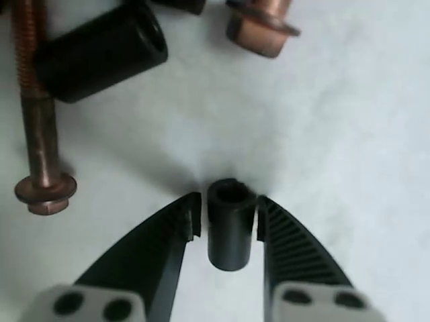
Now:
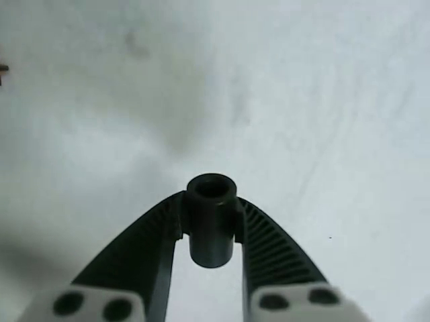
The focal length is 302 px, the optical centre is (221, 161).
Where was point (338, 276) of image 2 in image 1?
out of view
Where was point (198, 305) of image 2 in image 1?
out of view
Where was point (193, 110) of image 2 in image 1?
hidden
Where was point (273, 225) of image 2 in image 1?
on the gripper
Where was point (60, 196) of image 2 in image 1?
hidden
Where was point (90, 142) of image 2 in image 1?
hidden
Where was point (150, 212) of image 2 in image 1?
on the gripper
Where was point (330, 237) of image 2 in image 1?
out of view
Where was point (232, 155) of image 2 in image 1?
hidden
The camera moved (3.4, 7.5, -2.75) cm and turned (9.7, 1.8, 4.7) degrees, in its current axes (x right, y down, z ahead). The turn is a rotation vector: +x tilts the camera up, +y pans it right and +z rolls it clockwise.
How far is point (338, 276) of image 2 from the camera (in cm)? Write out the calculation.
Same point in image 1: out of view, so can't triangulate
Depth by eye ≈ 18.7 cm
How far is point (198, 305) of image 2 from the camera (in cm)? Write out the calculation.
Same point in image 1: out of view, so can't triangulate
Depth by eye ≈ 19.8 cm
